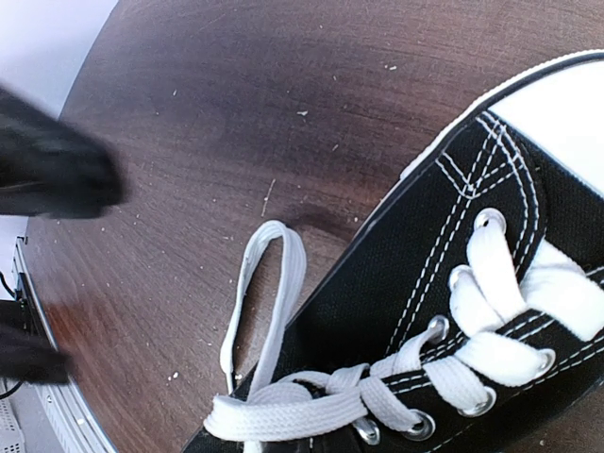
Can you tell how far point column 215, row 40 is from the camera, in cm? Reply in plain English.
From where the picture was taken, point column 215, row 40 is about 19.9 centimeters away.
Need depth of point column 297, row 74 from the camera. In cm, please. Reply in plain English.
Point column 297, row 74 lies at roughly 15.5 centimeters from the camera.
What's the z-distance of point column 478, row 424 from the camera, in cm? Reply in plain English.
The estimated depth of point column 478, row 424 from the camera is 6.0 centimeters.
Let me know whether point column 468, row 69 is farther from the camera than 7 centimeters.
Yes
Camera distance of point column 95, row 19, in cm? Reply in plain English.
Measured from the camera, point column 95, row 19 is 38.0 centimeters away.
Measure point column 297, row 74 to point column 215, row 40, straight line. In cm, please. Reply in plain English.
The direct distance between point column 297, row 74 and point column 215, row 40 works out to 9.3 centimeters.
How far away from the viewer does point column 408, row 62 sit, in cm? Reply in plain English.
The depth of point column 408, row 62 is 12.7 centimeters.
